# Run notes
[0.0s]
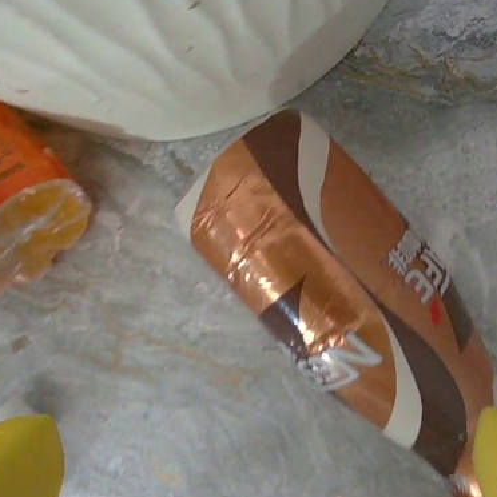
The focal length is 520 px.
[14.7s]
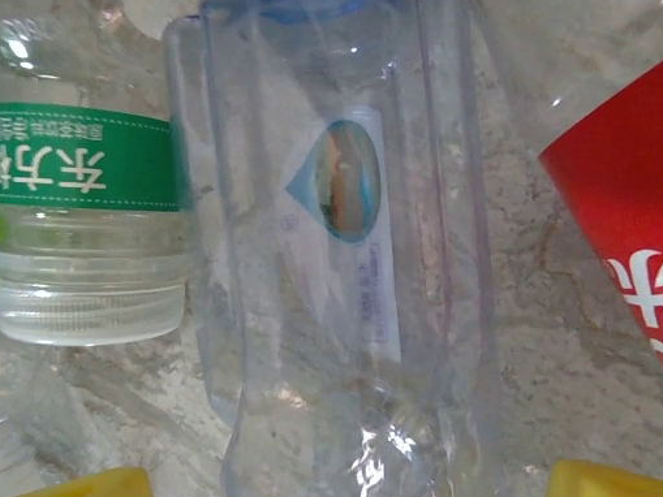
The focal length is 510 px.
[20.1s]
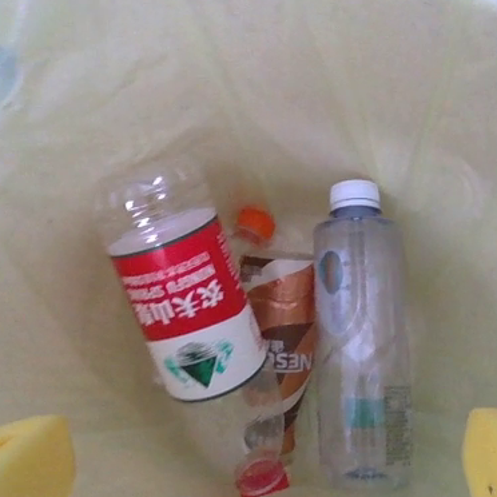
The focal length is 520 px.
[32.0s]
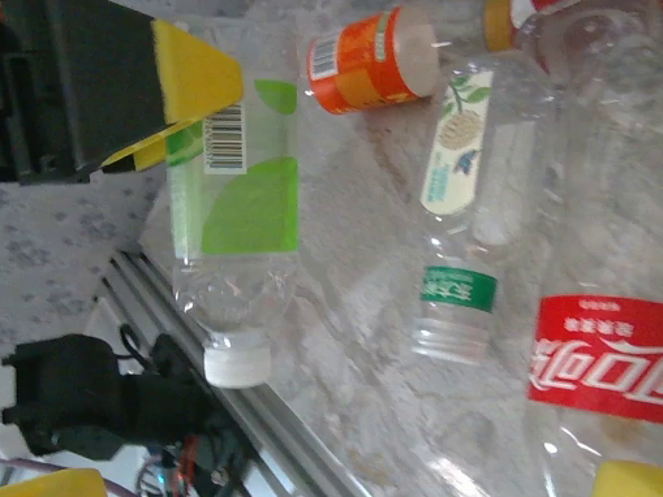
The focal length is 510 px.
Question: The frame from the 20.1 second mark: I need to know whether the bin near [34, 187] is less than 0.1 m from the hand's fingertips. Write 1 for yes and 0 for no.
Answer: 0

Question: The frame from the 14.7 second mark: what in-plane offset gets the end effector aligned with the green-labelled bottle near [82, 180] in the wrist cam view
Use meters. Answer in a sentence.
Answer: The in-plane displacement between the gripper axis and the green-labelled bottle near [82, 180] amounts to 0.050 m to the left and 0.051 m up.

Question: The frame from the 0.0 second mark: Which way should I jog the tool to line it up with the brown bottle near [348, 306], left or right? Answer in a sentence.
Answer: With respect to the fingers, the brown bottle near [348, 306] is located on the right.

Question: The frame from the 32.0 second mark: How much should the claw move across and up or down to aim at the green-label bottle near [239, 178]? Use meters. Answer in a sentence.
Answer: In the plane normal to the approach direction, the tool must move to align with the green-label bottle near [239, 178] by 0.044 m to the left and 0.026 m up.

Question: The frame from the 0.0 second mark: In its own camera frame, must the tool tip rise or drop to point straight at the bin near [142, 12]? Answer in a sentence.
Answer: In image space, the end effector points at the bin near [142, 12] after moving up.

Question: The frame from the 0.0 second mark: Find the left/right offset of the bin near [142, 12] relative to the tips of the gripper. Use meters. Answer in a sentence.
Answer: The sideways correction needed to align the end effector with the bin near [142, 12] is 0.027 m to the left.

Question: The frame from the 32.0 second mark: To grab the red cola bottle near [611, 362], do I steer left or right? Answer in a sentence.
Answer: Relative to the gripper, the red cola bottle near [611, 362] is on the right.

